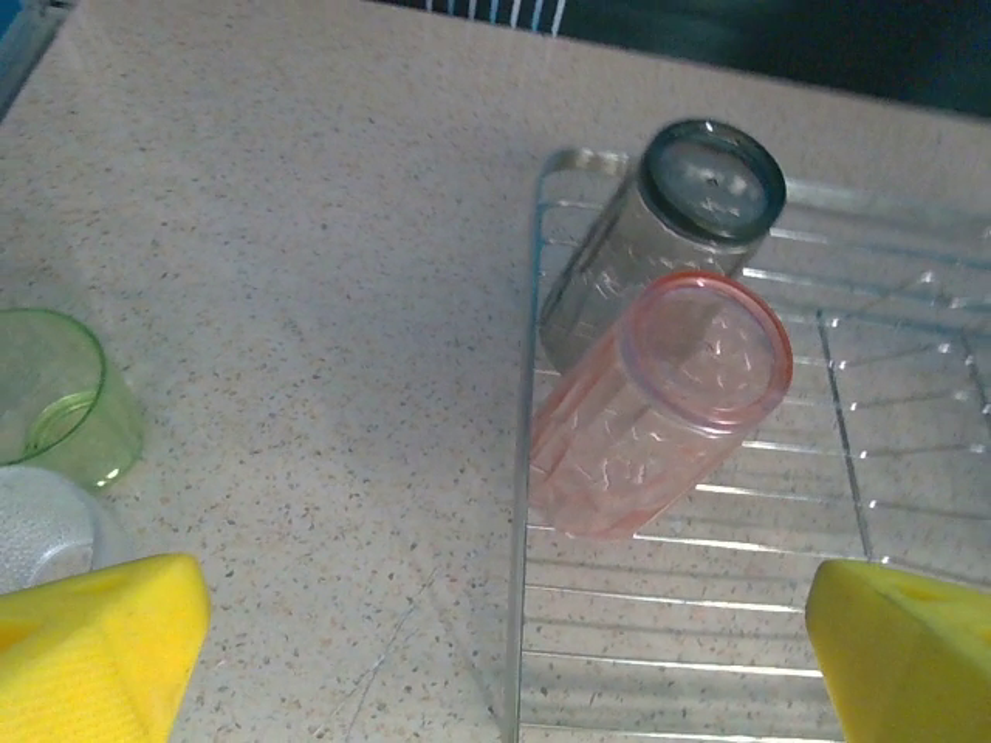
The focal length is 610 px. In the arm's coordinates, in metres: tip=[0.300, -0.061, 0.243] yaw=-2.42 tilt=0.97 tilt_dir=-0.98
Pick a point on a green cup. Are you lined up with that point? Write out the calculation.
Green cup: pixel (54, 395)
Going straight down, the gripper lands at: (418, 654)
Gap right in the picture ≈ -0.200 m
Gap up in the picture ≈ 0.119 m
Picture right, in the arm's axes = (cos(yaw), sin(yaw)) = (cos(-2.42), sin(-2.42)) = (-0.751, -0.661)
Picture up, in the arm's axes = (-sin(yaw), cos(yaw)) = (0.661, -0.751)
Move = gap right × picture right + gap up × picture up = -0.200 × (-0.751, -0.661) + 0.119 × (0.661, -0.751) = (0.229, 0.043) m
Target = tip + move = (0.300, -0.061) + (0.229, 0.043) = (0.529, -0.018) m
Length of the move = √(0.229² + 0.043²) = 0.233 m
Lined up (within 0.02 m)? 0.233 ≥ 0.02, so no
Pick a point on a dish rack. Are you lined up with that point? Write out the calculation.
Dish rack: pixel (519, 618)
Going straight down, the gripper lands at: (418, 654)
Gap right in the picture ≈ 0.051 m
Gap up in the picture ≈ 0.018 m
Picture right, in the arm's axes = (cos(yaw), sin(yaw)) = (cos(-2.42), sin(-2.42)) = (-0.751, -0.661)
Picture up, in the arm's axes = (-sin(yaw), cos(yaw)) = (0.661, -0.751)
Move = gap right × picture right + gap up × picture up = 0.051 × (-0.751, -0.661) + 0.018 × (0.661, -0.751) = (-0.026, -0.047) m
Target = tip + move = (0.300, -0.061) + (-0.026, -0.047) = (0.274, -0.108) m
Length of the move = √((-0.026)² + (-0.047)²) = 0.054 m
Lined up (within 0.02 m)? 0.054 ≥ 0.02, so no
